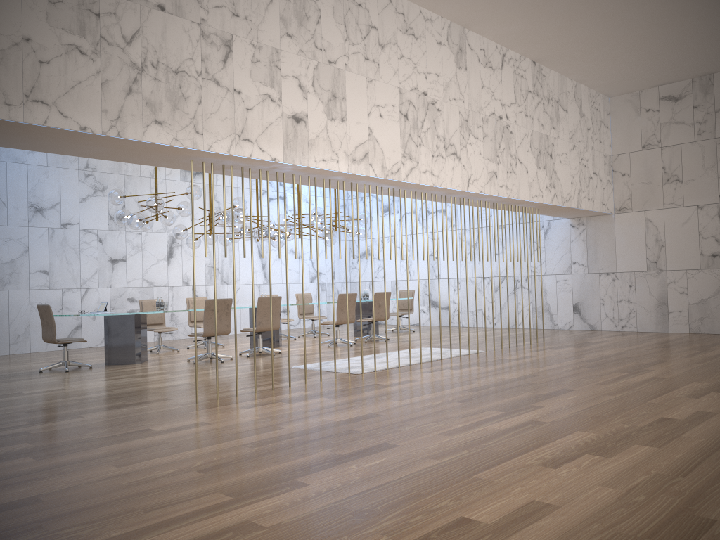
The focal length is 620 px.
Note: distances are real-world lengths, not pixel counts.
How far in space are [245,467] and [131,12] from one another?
4164mm

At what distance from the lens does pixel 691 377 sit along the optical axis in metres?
6.94

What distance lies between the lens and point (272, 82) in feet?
22.2

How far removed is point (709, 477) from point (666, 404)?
2156 millimetres

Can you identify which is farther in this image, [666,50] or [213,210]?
[666,50]

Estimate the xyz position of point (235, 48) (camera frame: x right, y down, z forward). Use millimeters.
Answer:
(-1279, -2287, 6427)

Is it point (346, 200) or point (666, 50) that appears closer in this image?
point (666, 50)

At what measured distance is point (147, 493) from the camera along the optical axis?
350 cm

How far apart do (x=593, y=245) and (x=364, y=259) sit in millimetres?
6897

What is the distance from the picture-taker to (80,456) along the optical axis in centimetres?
433

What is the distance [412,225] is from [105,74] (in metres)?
4.62

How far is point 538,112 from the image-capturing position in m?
11.0

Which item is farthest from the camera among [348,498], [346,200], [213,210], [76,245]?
[346,200]

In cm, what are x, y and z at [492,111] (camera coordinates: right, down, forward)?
(212, -253, 995)

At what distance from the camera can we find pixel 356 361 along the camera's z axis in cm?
910

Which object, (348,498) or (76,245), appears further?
(76,245)

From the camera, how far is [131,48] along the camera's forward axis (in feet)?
18.4

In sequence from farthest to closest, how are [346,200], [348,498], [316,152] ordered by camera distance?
[346,200] > [316,152] > [348,498]

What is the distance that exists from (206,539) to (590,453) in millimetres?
2503

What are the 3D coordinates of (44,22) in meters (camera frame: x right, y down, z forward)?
(-2.57, -2.02, 5.08)

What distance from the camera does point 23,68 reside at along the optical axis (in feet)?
16.2

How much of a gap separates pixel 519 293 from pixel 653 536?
489 inches

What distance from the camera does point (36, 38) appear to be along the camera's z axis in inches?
198
